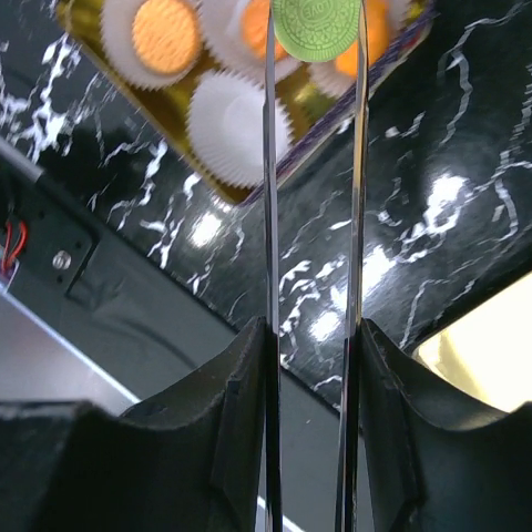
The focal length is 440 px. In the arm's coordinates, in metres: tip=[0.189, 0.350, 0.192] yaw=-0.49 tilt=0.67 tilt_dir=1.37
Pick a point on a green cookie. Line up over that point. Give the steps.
Green cookie: pixel (315, 30)
Where the gripper would land: (370, 240)
Gap right in the picture ≈ -0.014 m
Gap up in the picture ≈ 0.114 m
Picture right, in the arm's axes = (cos(yaw), sin(yaw)) = (cos(-0.49), sin(-0.49)) = (0.882, -0.471)
Picture up, in the arm's axes = (-sin(yaw), cos(yaw)) = (0.471, 0.882)
Move = gap right * picture right + gap up * picture up = -0.014 * (0.882, -0.471) + 0.114 * (0.471, 0.882) = (0.041, 0.107) m
Target = tip + move = (0.189, 0.350) + (0.041, 0.107) = (0.230, 0.457) m
Distance to move = sqrt(0.041^2 + 0.107^2) = 0.115 m
Already lined up (within 0.02 m)? 0.115 >= 0.02, so no
